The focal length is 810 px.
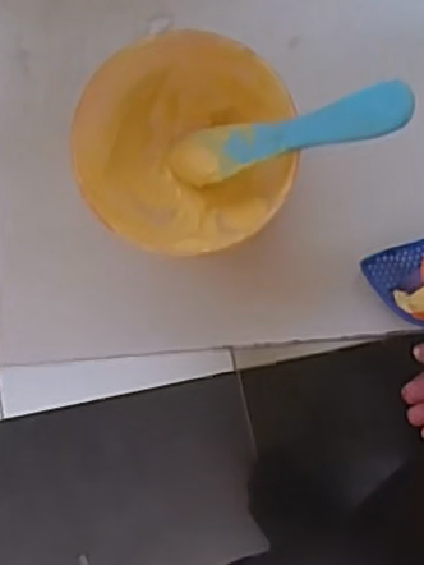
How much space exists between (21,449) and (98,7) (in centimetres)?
98.1

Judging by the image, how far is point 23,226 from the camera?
52.4 centimetres

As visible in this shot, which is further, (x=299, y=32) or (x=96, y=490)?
(x=96, y=490)

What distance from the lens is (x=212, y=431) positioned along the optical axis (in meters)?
1.326

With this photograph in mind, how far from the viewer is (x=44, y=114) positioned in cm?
52.4

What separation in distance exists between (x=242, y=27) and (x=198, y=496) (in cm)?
97.0

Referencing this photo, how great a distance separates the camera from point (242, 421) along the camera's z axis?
1.315 meters

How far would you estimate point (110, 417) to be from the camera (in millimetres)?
1347

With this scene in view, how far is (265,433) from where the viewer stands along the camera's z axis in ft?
4.141

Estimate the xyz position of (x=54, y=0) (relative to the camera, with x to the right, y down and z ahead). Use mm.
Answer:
(-103, -184, 531)

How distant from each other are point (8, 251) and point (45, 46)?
135mm

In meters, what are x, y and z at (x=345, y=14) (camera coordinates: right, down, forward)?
(0.084, -0.168, 0.504)

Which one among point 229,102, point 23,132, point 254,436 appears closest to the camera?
point 229,102

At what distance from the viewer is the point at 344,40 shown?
0.506 meters

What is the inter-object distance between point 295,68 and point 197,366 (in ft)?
2.853

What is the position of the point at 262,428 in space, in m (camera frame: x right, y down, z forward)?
(0.079, 0.227, 1.266)

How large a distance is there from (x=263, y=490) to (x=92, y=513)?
294 millimetres

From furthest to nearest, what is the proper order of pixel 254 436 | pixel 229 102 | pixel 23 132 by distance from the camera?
pixel 254 436 > pixel 23 132 > pixel 229 102

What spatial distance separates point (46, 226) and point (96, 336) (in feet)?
0.253

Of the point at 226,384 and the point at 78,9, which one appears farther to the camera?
the point at 226,384

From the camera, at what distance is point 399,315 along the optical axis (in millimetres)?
471

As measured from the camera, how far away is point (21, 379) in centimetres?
136.4

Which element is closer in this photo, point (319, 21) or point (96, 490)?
point (319, 21)
